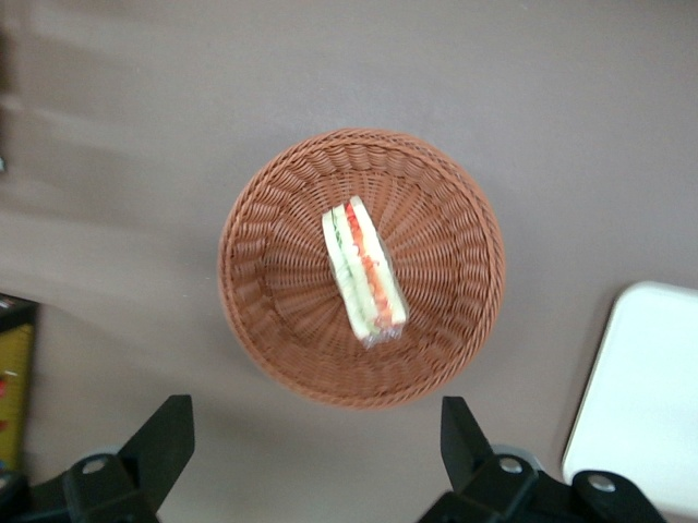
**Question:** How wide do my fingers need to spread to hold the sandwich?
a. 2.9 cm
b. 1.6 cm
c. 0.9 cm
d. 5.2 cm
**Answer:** d. 5.2 cm

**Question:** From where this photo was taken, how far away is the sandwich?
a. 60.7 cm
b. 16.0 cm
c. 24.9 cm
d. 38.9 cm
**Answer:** d. 38.9 cm

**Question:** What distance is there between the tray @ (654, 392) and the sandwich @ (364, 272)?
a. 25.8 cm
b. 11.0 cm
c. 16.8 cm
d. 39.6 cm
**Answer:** d. 39.6 cm

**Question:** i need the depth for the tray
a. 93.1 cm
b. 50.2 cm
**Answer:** b. 50.2 cm

